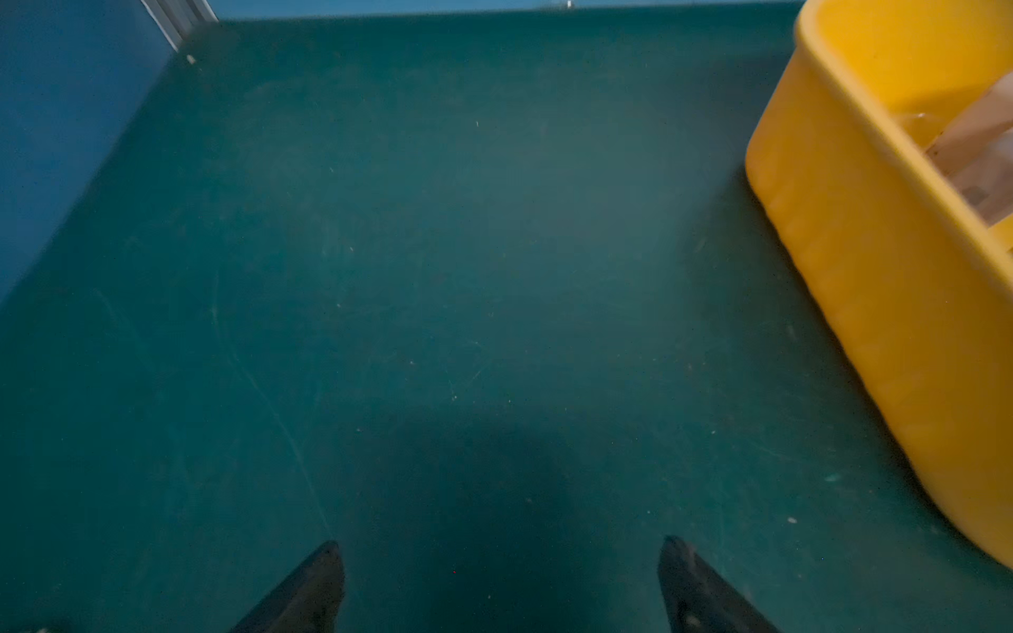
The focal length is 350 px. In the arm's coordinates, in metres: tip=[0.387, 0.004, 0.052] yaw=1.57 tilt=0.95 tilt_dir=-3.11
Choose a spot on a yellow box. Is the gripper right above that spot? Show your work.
Yellow box: pixel (855, 274)
Where the gripper would land: (506, 532)
Offset right in the picture: about 0.144 m
Offset up in the picture: about 0.086 m
Picture right, in the arm's axes = (cos(yaw), sin(yaw)) = (cos(1.57), sin(1.57)) = (0.001, 1.000)
Picture up, in the arm's axes = (-sin(yaw), cos(yaw)) = (-1.000, 0.001)
Move = offset right * picture right + offset up * picture up = 0.144 * (0.001, 1.000) + 0.086 * (-1.000, 0.001) = (-0.086, 0.144) m
Target = tip + move = (0.387, 0.004) + (-0.086, 0.144) = (0.301, 0.148) m
Distance to move = sqrt((-0.086)^2 + 0.144^2) = 0.168 m
Lined up (within 0.02 m)? 0.168 >= 0.02, so no
